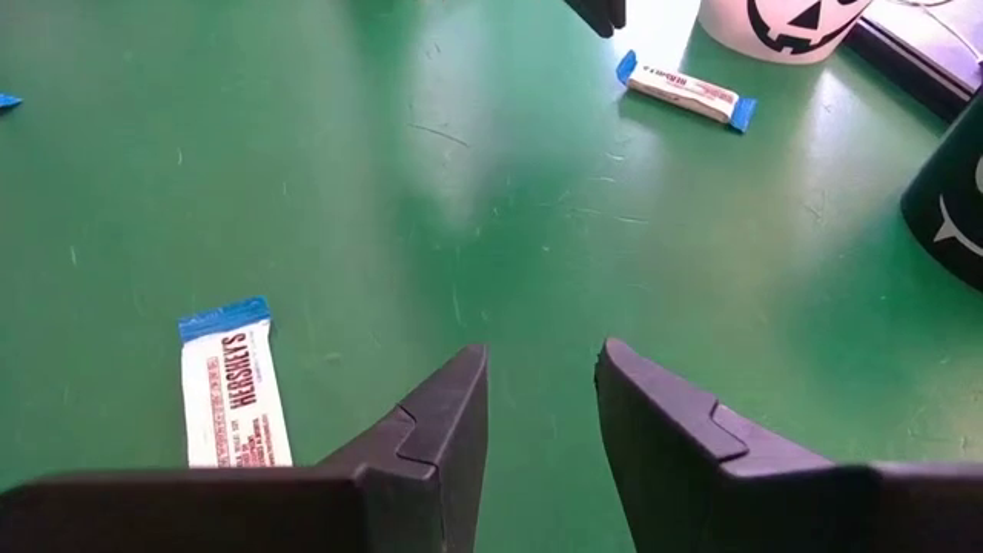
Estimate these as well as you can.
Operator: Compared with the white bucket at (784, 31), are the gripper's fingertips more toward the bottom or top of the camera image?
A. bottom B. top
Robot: A. bottom
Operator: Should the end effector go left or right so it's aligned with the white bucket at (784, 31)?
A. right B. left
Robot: A. right
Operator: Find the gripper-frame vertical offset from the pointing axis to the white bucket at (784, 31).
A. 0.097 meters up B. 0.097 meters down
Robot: A. 0.097 meters up
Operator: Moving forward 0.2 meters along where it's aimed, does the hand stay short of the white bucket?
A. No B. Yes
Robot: B. Yes
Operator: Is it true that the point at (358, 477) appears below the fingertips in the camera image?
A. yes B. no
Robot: A. yes
